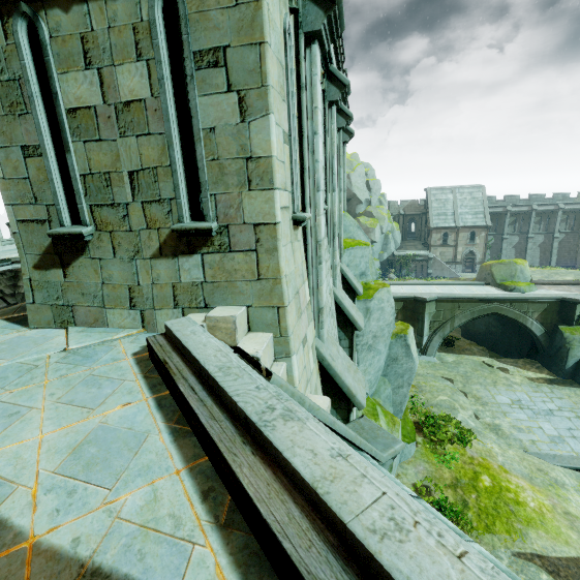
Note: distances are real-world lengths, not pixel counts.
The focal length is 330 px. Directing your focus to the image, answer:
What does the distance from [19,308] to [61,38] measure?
14.9ft

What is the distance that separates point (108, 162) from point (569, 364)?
27.1m

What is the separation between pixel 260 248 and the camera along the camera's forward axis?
12.1 feet

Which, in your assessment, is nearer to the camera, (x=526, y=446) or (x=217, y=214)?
(x=217, y=214)

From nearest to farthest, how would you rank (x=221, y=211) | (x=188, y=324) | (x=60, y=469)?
(x=60, y=469) → (x=188, y=324) → (x=221, y=211)

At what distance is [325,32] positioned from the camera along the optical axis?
449 centimetres

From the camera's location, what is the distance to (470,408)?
18809 mm

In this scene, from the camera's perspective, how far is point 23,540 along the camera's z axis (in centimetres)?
163

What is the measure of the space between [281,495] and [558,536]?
15.5 metres

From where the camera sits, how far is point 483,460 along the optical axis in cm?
1396

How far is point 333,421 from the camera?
3.22 metres

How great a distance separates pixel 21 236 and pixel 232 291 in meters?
2.87

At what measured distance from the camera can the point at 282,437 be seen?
1.71 metres

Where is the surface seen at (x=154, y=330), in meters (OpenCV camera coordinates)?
(-1.69, 0.51, 4.16)

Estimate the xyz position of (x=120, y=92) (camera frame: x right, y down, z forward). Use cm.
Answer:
(-177, -206, 351)

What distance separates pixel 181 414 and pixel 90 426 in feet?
2.14

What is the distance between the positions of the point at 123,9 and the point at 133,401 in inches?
146

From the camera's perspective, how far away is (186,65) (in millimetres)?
3274

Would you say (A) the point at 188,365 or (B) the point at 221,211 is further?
(B) the point at 221,211

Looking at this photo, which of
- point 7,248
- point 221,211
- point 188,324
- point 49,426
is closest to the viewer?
point 49,426

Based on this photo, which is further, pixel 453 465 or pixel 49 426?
pixel 453 465

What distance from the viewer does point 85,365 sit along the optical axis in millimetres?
3410

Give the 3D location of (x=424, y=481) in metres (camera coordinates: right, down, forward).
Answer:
(5.37, 7.64, 13.03)
